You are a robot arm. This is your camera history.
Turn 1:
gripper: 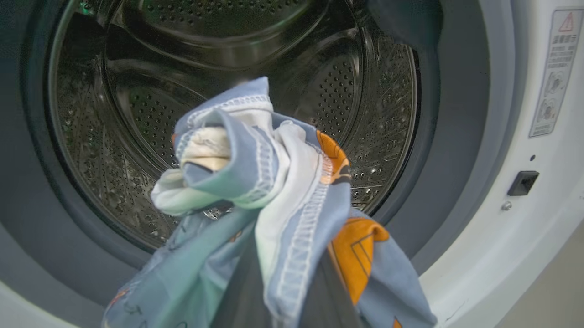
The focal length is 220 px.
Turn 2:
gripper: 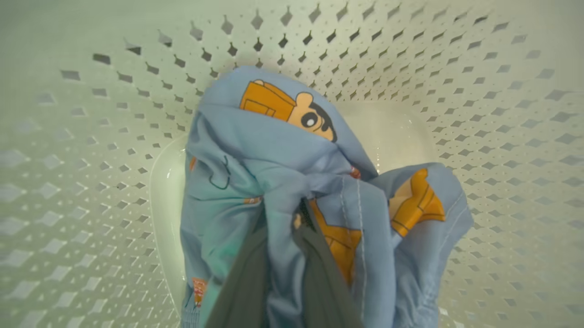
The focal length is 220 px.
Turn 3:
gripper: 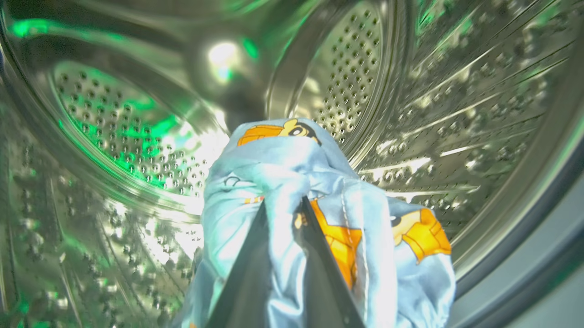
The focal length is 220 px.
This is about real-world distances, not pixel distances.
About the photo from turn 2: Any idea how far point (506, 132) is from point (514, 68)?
about 1.7 inches
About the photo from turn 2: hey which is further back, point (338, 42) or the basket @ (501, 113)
the basket @ (501, 113)
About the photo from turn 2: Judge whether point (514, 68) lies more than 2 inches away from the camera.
yes
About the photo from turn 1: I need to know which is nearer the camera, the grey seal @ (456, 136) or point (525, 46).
point (525, 46)
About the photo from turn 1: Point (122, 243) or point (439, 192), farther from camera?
point (122, 243)
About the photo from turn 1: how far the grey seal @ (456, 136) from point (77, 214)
about 11.6 inches
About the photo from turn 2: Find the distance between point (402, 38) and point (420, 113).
about 3.5 inches
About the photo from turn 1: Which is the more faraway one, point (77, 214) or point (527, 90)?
point (77, 214)
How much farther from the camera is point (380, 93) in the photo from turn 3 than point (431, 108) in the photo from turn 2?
6.5 inches
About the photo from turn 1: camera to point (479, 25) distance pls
about 4.2 inches
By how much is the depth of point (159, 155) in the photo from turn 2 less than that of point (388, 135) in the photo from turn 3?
7.9 inches
